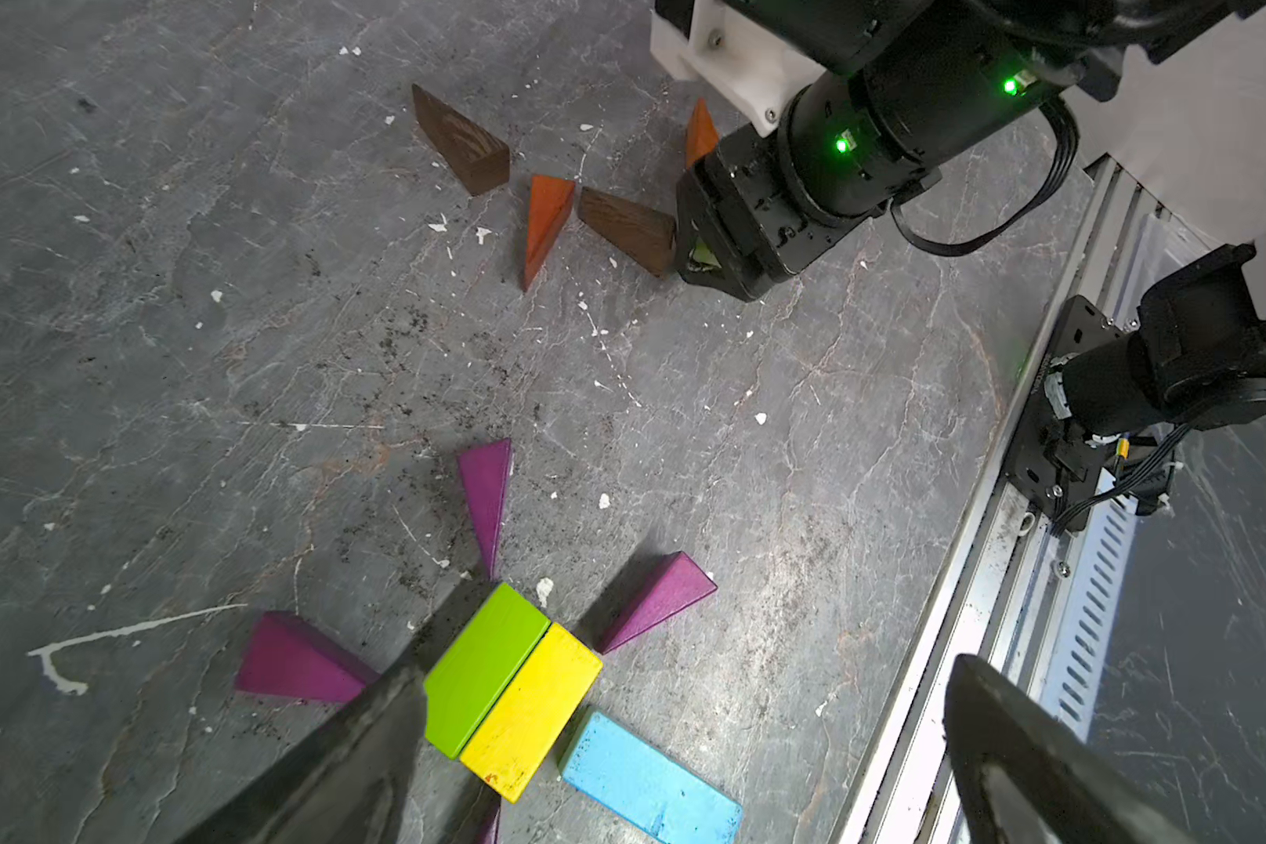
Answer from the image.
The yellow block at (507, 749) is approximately 0.03 metres in width.
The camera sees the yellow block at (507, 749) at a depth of 0.22 metres.
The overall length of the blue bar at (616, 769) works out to 0.09 metres.
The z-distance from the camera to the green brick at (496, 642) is 0.23 metres.
